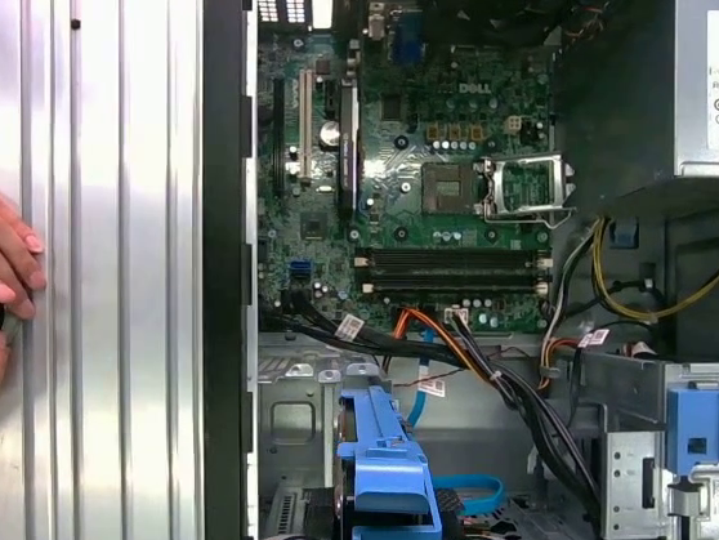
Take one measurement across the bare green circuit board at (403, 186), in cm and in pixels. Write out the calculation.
Real size: about 20.0 cm
Opposite edges: (400, 305), (407, 63)
Size in the image = sqrt((407 - 400)^2 + (305 - 63)^2) = 242 px
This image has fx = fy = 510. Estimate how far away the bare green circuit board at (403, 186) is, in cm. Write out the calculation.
Depth = focal length * real size / size in the image = 510 * 20.0 / 242 = 42.1 cm
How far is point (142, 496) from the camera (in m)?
0.430
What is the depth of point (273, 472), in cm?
42.9
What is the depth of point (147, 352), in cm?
42.9
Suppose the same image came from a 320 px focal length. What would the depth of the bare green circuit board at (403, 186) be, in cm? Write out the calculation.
Depth = focal length * real size / size in the image = 320 * 20.0 / 242 = 26.4 cm
